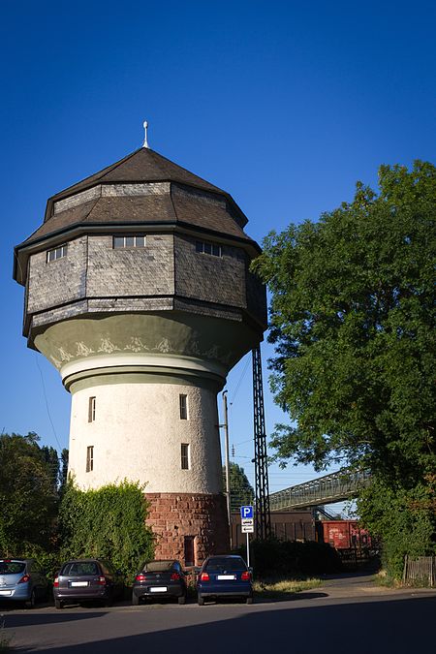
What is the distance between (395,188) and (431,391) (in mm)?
9289

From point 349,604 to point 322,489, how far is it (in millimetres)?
42365

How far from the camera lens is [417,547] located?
24.6m

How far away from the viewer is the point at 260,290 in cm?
3238

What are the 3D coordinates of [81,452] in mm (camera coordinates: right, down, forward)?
(-5059, 4681, 29078)

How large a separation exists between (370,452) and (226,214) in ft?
37.7

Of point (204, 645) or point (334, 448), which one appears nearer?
point (204, 645)

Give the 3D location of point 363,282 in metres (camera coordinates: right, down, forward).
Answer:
(4.71, -1.44, 25.28)

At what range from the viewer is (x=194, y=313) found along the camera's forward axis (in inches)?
1105

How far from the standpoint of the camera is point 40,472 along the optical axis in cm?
4484

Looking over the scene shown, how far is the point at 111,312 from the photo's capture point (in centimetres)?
2753

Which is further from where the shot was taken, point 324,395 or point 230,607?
point 324,395

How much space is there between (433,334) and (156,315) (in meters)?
9.72

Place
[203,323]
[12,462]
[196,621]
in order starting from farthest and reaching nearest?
[12,462]
[203,323]
[196,621]

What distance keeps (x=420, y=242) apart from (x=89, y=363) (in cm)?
1253

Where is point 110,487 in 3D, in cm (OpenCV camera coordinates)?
(-379, 569, 2770)

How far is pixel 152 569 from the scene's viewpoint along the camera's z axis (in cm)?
2156

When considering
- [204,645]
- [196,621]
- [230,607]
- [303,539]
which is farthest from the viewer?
[303,539]

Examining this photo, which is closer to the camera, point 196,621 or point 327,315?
point 196,621

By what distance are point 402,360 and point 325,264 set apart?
4.16m

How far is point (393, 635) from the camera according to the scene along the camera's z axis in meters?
11.9

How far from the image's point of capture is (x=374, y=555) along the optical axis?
160 ft

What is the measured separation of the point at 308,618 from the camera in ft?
48.6
